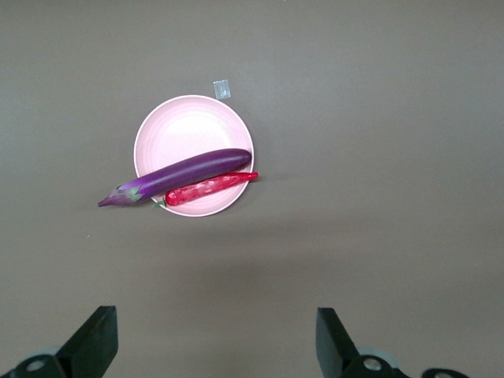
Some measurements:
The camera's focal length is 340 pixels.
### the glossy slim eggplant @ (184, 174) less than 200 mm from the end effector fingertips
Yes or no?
No

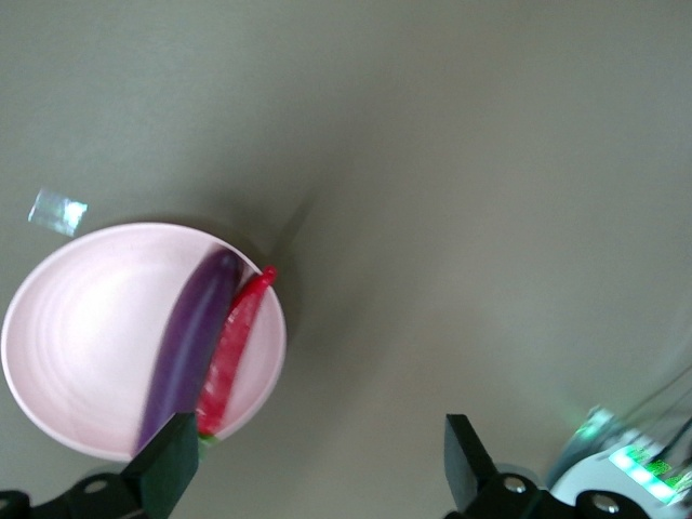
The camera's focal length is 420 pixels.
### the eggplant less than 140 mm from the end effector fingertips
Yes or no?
No

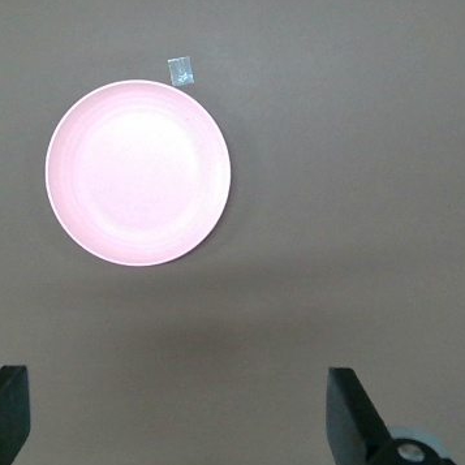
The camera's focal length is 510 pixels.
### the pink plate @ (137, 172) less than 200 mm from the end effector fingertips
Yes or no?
No

